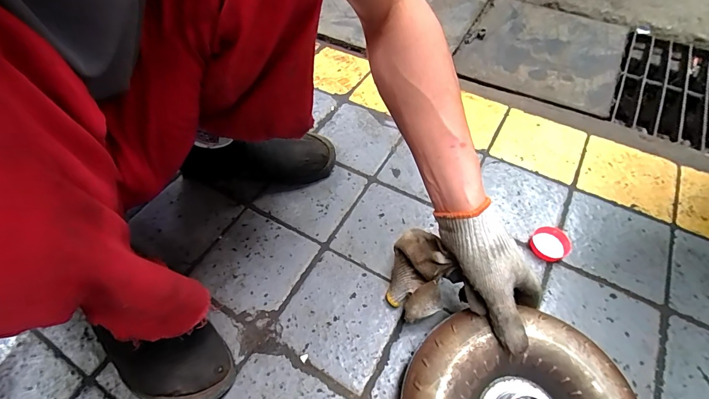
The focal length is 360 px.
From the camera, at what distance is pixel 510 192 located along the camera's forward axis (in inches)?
24.20

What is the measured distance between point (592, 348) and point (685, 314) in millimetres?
242

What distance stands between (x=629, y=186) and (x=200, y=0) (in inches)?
27.58

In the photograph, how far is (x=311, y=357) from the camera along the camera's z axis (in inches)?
18.50

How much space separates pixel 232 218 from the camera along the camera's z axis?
0.595 metres

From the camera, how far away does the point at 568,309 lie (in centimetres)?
50.4

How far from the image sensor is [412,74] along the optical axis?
1.257ft

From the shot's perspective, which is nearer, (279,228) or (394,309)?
(394,309)

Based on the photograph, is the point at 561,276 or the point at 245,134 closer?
the point at 245,134

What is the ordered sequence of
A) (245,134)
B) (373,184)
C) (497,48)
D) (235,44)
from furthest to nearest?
(497,48) → (373,184) → (245,134) → (235,44)

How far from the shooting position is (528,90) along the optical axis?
2.677ft

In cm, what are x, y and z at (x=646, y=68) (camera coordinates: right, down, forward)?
(71.5, -32.1, 88.4)

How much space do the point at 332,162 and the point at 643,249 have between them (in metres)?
0.507

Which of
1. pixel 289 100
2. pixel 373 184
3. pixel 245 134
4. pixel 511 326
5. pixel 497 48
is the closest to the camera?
pixel 511 326

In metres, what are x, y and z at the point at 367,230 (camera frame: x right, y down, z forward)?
(0.021, 0.049, 0.580)

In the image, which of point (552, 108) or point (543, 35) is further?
point (543, 35)

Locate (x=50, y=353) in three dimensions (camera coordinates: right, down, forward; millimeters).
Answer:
(-399, 202, 474)

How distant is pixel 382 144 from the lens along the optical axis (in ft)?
2.256

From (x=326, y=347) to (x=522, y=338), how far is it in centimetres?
24.1

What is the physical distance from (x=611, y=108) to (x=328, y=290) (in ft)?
2.413

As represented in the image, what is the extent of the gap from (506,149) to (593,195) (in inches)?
6.41

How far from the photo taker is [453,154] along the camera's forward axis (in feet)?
1.262

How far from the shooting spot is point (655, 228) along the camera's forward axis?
57.3cm
